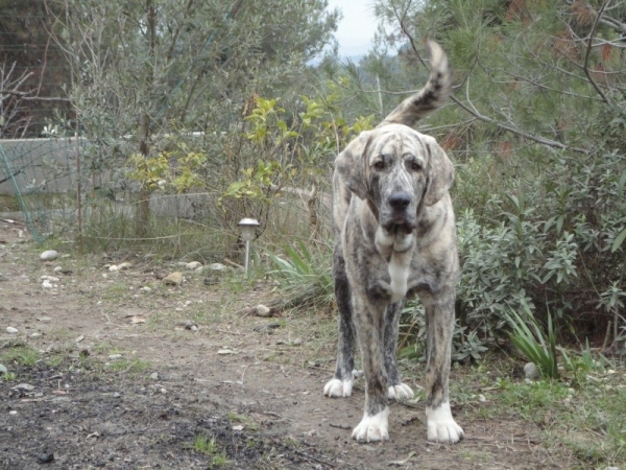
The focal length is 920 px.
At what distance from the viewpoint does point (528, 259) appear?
205 inches

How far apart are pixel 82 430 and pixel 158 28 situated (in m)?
5.77

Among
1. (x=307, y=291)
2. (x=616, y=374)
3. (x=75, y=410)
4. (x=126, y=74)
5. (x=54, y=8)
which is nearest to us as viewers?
(x=75, y=410)

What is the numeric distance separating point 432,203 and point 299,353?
2084mm

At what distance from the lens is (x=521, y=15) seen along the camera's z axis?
5.94m

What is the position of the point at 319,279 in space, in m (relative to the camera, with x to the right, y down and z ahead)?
(0.05, 0.32, 6.59)

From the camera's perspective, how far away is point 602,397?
4.51 m

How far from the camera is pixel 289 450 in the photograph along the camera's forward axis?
12.8 feet

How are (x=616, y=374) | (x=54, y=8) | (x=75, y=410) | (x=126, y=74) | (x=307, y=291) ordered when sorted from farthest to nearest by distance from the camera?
(x=54, y=8), (x=126, y=74), (x=307, y=291), (x=616, y=374), (x=75, y=410)

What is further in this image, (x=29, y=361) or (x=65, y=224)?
(x=65, y=224)

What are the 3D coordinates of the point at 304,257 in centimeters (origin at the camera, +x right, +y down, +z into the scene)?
(-7, 18, 722)

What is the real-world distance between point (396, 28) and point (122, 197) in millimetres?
3964

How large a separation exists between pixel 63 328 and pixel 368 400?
275 centimetres

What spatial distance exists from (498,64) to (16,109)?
9.23 metres

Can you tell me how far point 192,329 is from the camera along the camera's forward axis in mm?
6328

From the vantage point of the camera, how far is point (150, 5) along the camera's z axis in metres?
8.68

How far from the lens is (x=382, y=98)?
7023 mm

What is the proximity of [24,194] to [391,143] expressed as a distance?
717 centimetres

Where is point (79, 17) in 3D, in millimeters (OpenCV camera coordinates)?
(-2283, -2130, 9031)

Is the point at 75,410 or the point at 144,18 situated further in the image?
the point at 144,18

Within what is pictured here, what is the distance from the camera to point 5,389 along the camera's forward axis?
4457mm

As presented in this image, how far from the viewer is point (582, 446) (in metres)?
3.92

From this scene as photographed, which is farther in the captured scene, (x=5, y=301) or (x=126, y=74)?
(x=126, y=74)
